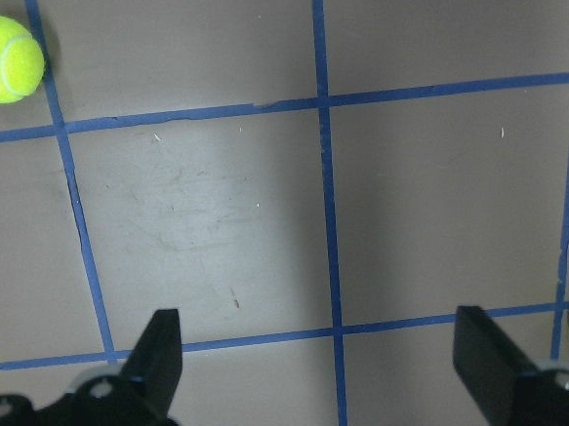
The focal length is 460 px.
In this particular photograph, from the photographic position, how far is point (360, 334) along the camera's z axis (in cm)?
48.6

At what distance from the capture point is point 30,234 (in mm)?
434

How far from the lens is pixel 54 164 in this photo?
41.6 cm

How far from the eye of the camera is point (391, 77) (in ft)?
1.343

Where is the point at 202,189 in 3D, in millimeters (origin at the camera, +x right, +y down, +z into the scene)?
(-77, -22, 430)

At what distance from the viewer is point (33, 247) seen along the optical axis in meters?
0.438

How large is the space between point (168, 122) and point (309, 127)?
0.421 feet

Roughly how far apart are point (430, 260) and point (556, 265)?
5.30 inches

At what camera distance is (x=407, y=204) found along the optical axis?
1.462ft

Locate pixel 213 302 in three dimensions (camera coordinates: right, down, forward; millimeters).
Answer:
(-72, 91, 466)

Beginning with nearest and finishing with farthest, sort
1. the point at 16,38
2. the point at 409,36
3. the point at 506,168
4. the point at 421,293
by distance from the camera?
the point at 16,38
the point at 409,36
the point at 506,168
the point at 421,293

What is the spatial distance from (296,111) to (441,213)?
176 mm

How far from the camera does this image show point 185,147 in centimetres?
41.8

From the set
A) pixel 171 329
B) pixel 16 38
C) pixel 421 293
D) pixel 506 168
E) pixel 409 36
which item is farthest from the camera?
pixel 421 293

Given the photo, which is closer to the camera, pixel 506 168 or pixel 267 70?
pixel 267 70

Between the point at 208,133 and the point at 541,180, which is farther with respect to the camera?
the point at 541,180

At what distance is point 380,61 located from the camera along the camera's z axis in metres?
0.405

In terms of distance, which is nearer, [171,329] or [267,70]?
[171,329]

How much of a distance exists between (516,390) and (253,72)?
0.348 m

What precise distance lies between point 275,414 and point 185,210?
0.254 m

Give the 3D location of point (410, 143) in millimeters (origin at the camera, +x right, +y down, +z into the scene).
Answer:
(118, -65, 428)

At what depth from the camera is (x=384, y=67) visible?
0.407 m

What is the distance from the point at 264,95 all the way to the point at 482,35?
20.1 centimetres
